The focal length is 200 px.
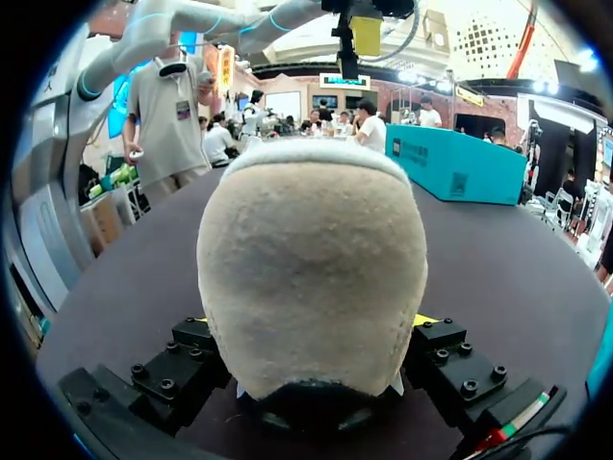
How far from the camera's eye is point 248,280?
0.152 ft

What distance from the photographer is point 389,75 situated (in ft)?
14.10

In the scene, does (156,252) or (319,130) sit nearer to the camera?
(156,252)

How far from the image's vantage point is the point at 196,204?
37.6cm

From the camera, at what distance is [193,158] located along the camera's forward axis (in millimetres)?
825

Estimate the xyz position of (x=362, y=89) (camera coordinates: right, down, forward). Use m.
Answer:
(1.583, -4.214, 4.846)

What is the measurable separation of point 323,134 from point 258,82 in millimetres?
4537

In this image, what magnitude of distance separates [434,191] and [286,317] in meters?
0.42

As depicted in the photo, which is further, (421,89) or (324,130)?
(421,89)

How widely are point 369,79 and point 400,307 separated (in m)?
6.56

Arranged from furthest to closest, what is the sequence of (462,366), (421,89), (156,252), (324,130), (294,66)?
(294,66), (421,89), (324,130), (156,252), (462,366)

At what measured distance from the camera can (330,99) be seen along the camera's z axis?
204.51 inches

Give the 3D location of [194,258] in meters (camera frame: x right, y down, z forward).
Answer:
(-0.132, 0.032, 0.212)

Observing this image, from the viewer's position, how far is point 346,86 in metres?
4.92

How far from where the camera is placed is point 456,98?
3612 millimetres

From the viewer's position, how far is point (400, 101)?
172.43 inches

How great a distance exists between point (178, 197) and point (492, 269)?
621mm

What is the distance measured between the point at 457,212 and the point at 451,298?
0.22 meters

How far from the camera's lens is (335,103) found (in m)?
5.23

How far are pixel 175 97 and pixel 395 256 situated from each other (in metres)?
1.07

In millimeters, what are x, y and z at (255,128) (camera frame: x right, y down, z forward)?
(-817, -1588, 2829)

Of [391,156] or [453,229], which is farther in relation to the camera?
[391,156]

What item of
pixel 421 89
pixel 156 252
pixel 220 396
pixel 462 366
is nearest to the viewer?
pixel 462 366
